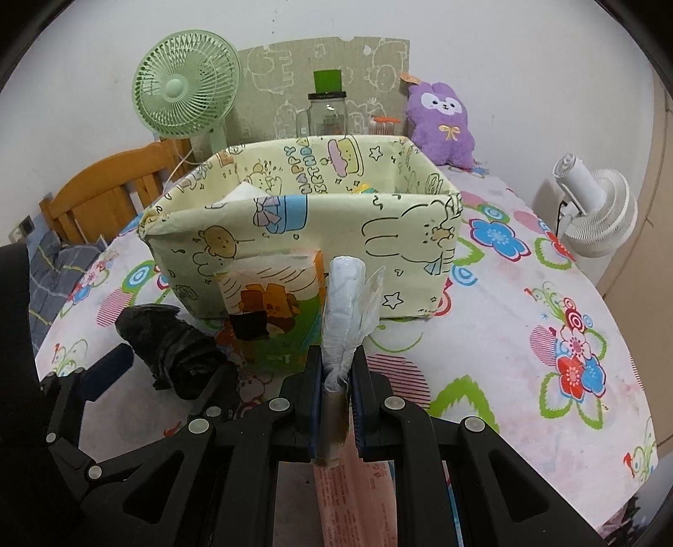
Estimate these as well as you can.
Which lies at the greater depth: the tabletop at pixel x=505, y=337 or pixel x=198, y=132? -> Pixel x=198, y=132.
How far from the camera would you say the fabric box at pixel x=379, y=261 is (millimeters)? Spell it out. -> One hundred forty-seven millimetres.
Who's farther from the camera here, pixel x=295, y=239 or the white plastic roll at pixel x=345, y=312? -> Pixel x=295, y=239.
Work out how far pixel x=352, y=102 is from the camera's viewpoint. Answer in millimeters. Spell it out. -> Four hundred eighty-four millimetres.
Estimate the camera's range to pixel x=223, y=154. Answer in millimeters. Spell it out. -> Two hundred twenty-seven millimetres.
what is distance between the fabric box at pixel x=379, y=261 and the white plastic roll at pixel x=345, y=312
Answer in millimeters. Spell it out. -> Fifty millimetres.
Which has the larger distance to the camera, pixel x=504, y=345 or pixel x=454, y=264? -> Pixel x=454, y=264.
What depth would a depth sensor at the camera report for pixel x=513, y=375 (millimeters)? Spell it out. -> One hundred forty-three millimetres.
